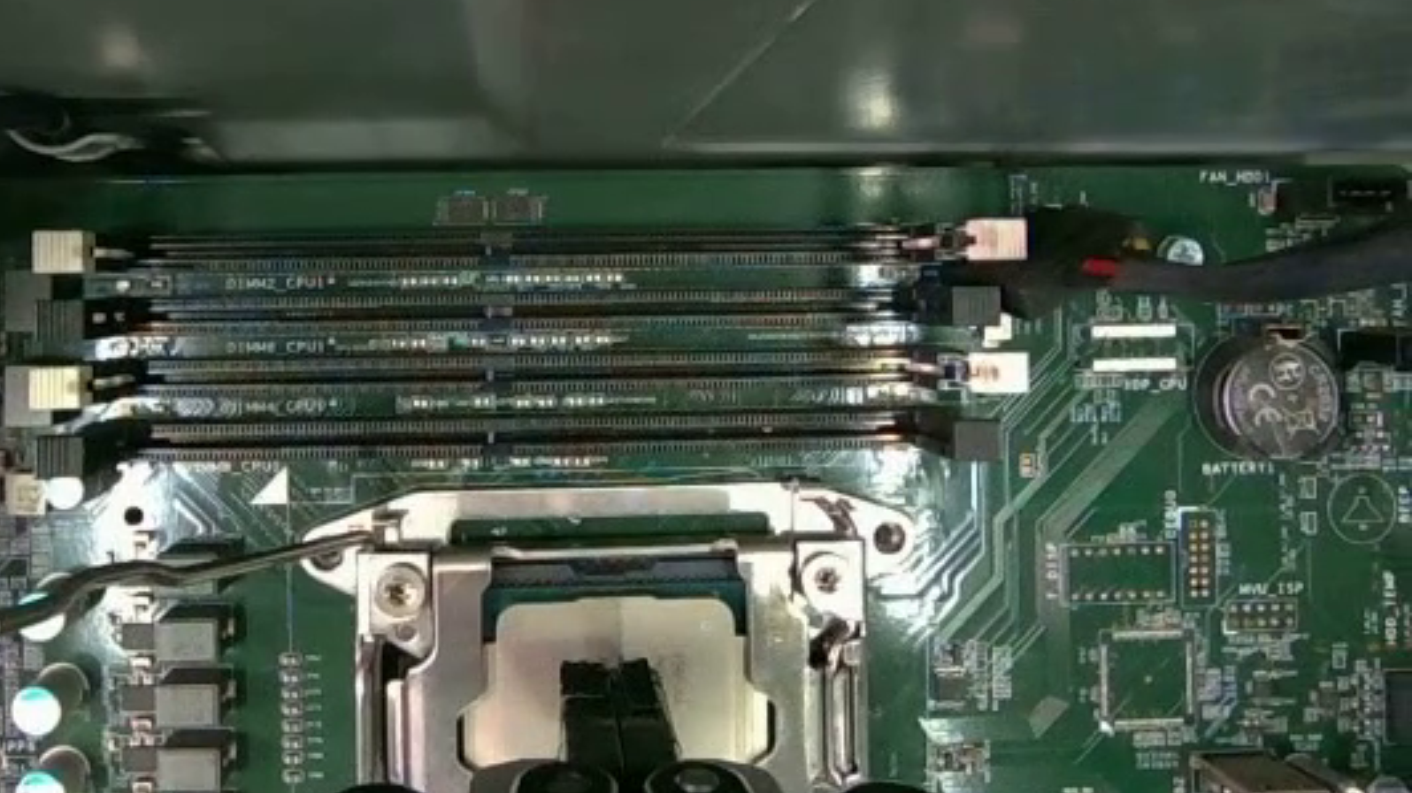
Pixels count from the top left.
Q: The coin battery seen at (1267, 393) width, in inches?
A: approximately 0.9 in
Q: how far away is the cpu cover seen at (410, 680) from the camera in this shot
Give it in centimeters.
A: approximately 16.7 cm
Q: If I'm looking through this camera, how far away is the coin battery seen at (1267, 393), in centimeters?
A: approximately 17.4 cm
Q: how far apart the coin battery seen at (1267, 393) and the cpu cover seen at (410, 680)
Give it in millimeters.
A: approximately 149 mm
